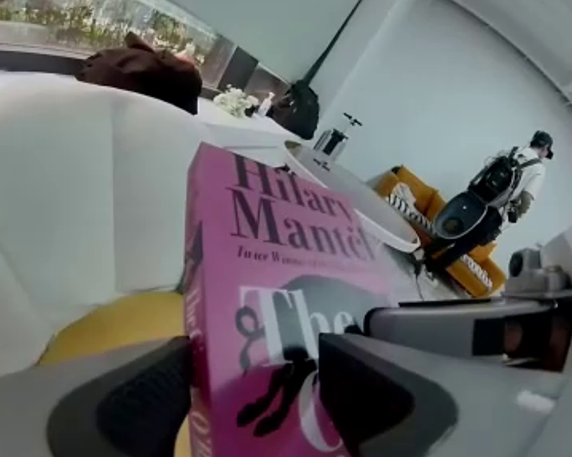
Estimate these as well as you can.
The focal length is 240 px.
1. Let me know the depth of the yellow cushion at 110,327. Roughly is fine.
Seen from the camera, the yellow cushion at 110,327 lies at a depth of 30 cm.
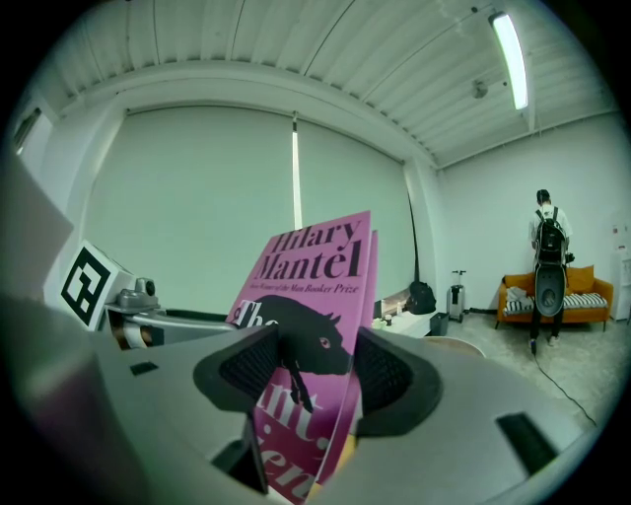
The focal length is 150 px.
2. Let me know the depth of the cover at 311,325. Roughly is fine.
Seen from the camera, the cover at 311,325 lies at a depth of 10 cm.
